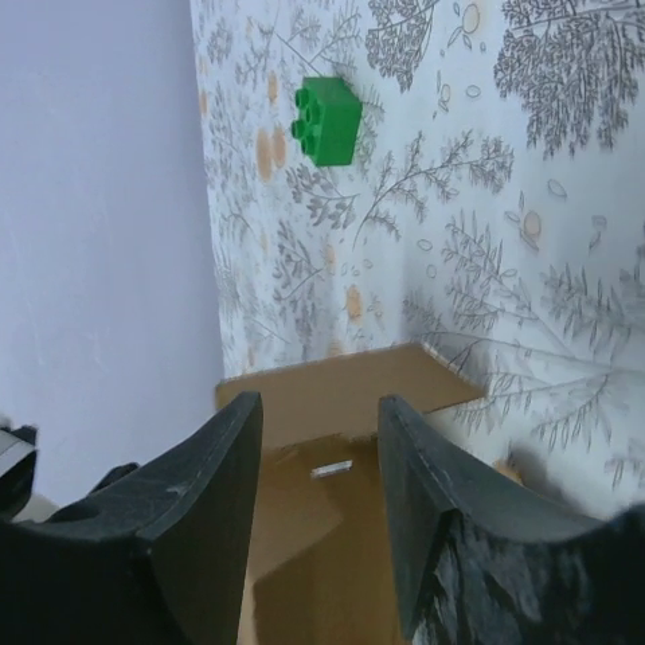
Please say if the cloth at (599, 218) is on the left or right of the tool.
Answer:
Right
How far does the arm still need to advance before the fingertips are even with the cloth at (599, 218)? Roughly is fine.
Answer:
4 cm
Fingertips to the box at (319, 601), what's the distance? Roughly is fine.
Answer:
11 cm
